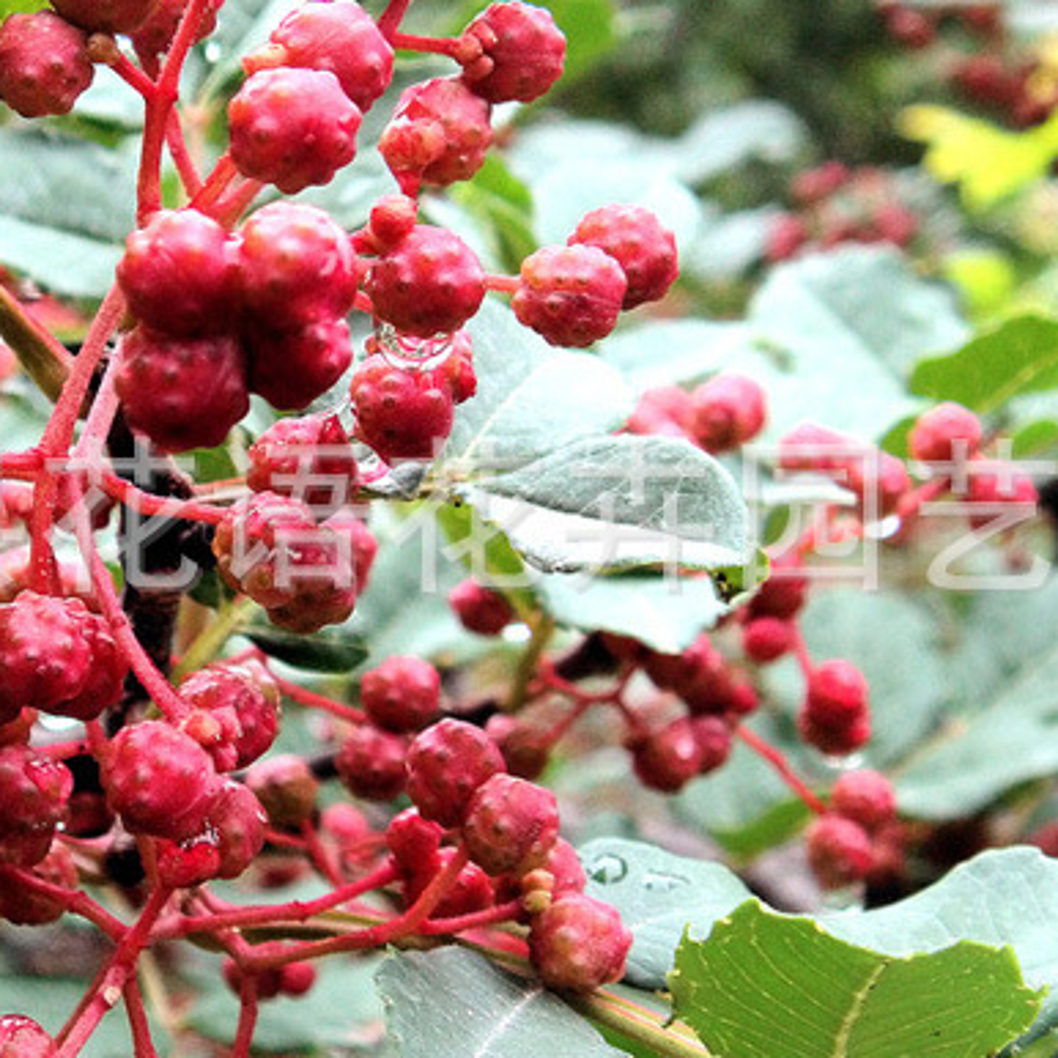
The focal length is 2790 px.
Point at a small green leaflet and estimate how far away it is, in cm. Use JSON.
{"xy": [845, 1010], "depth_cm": 13.5}
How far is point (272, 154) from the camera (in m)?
0.13
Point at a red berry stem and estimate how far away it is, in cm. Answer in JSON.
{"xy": [280, 911], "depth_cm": 14.3}
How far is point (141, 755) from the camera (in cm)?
13.1
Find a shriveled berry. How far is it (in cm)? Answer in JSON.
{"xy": [330, 47], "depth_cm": 13.2}
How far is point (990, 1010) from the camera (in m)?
0.13
